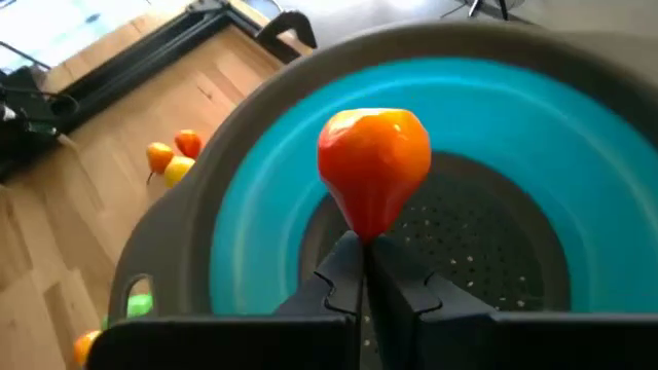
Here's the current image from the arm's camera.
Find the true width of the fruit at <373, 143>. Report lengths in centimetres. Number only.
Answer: 3.1
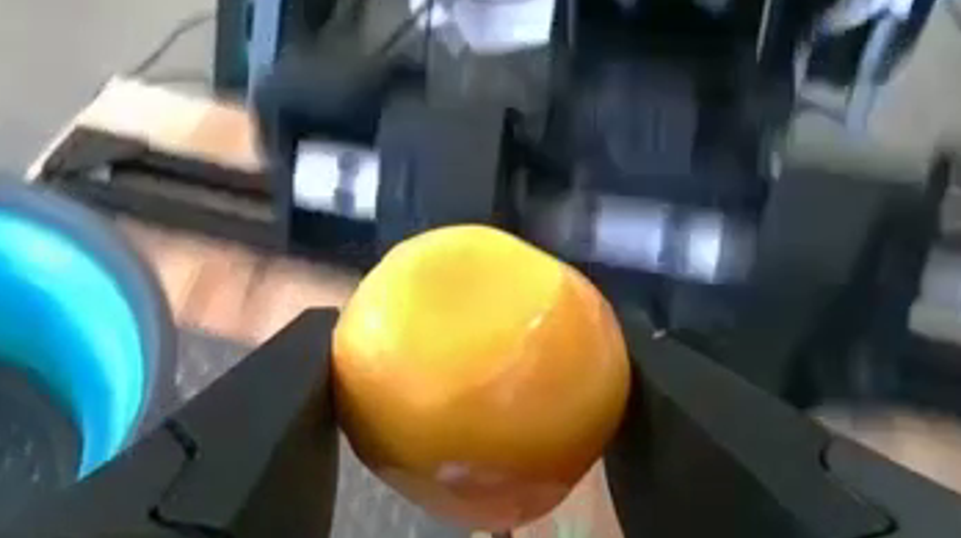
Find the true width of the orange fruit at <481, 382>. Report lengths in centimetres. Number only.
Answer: 3.0
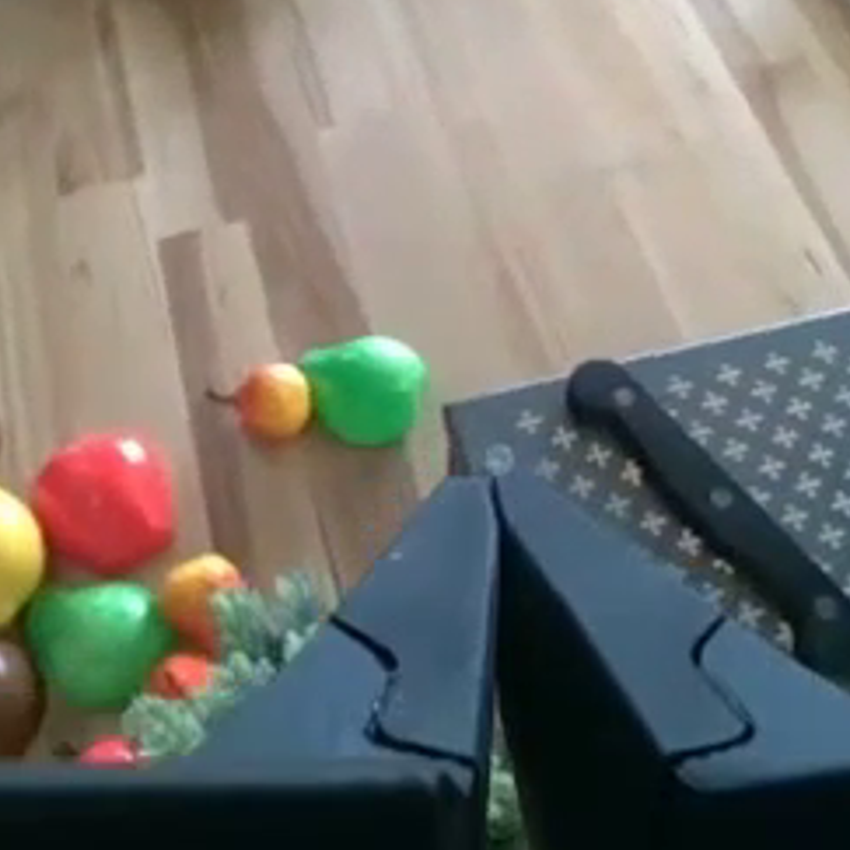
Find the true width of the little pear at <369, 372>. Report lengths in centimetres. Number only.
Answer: 4.9
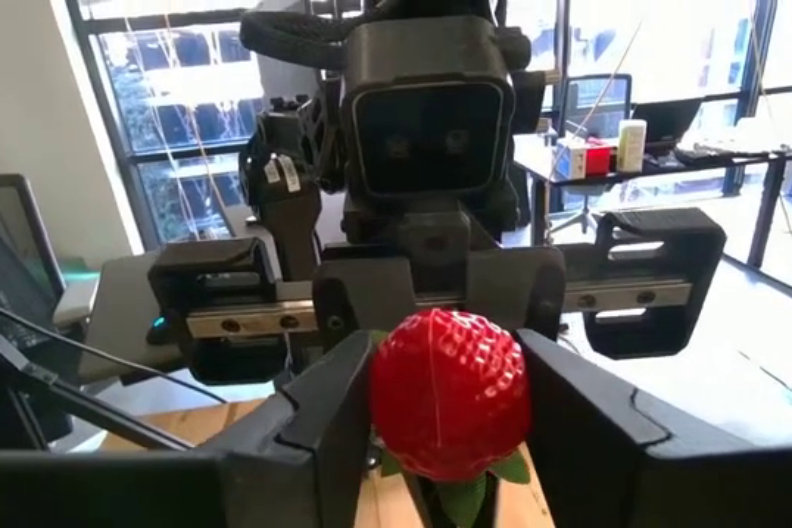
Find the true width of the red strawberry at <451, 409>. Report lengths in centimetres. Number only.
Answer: 2.9
